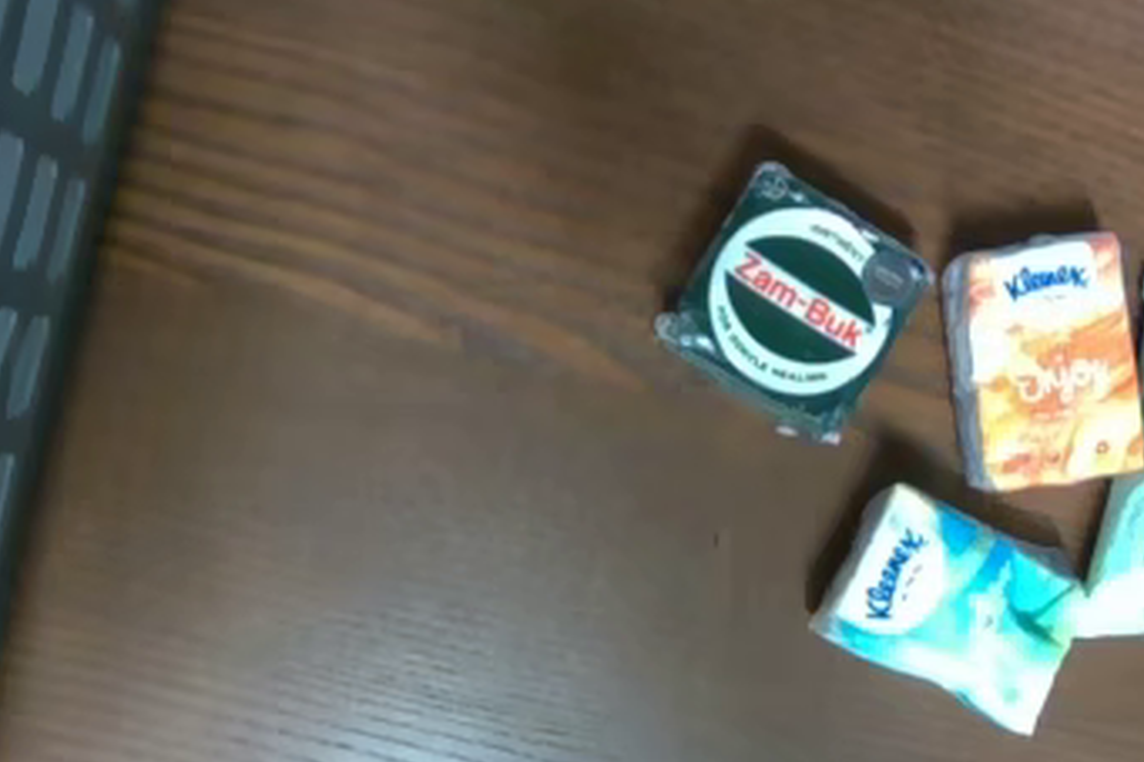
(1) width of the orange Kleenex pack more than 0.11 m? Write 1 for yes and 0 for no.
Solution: 0
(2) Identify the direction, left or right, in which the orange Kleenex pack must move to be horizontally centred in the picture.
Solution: left
